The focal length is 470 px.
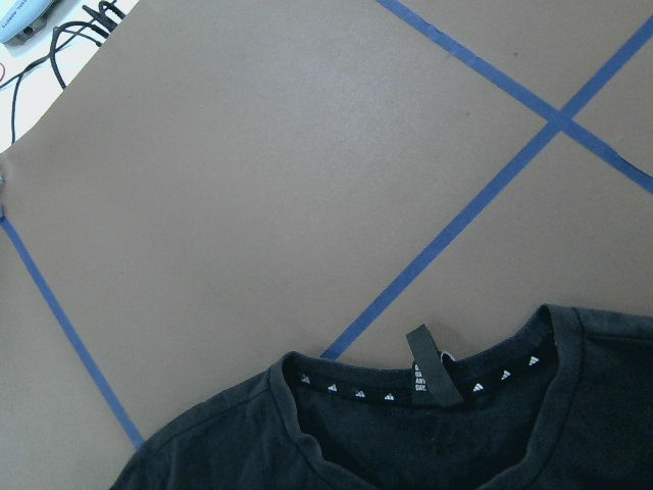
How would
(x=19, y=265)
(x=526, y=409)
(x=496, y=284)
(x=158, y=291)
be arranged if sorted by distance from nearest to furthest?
(x=526, y=409), (x=496, y=284), (x=158, y=291), (x=19, y=265)

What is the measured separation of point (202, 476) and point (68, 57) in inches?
21.06

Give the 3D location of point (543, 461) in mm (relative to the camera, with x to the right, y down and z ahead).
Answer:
(129, 131, 282)

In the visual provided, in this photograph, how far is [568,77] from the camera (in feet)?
1.073

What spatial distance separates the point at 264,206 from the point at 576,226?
22.9 cm

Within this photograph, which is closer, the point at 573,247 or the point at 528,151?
the point at 573,247

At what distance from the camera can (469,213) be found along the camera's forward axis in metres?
0.330

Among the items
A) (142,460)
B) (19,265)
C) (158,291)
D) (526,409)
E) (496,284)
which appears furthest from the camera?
(19,265)

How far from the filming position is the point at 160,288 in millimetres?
403

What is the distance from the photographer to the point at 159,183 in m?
0.429

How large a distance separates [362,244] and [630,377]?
18.7 centimetres

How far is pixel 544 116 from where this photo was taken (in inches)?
12.88

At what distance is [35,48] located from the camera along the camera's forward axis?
0.699 m

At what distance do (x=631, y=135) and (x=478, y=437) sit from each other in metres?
0.219

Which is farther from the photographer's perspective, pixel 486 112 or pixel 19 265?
pixel 19 265

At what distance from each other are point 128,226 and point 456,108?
30.0 centimetres

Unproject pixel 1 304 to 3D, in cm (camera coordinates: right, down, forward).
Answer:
(-32.0, 6.0, 46.1)

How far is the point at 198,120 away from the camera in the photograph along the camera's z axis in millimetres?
430

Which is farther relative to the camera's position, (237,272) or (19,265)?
(19,265)

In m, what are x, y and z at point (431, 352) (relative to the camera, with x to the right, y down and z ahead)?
(0.069, 0.073, 0.314)

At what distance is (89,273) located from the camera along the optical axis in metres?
0.431

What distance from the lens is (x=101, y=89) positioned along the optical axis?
1.575ft

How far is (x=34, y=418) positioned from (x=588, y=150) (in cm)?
49.6
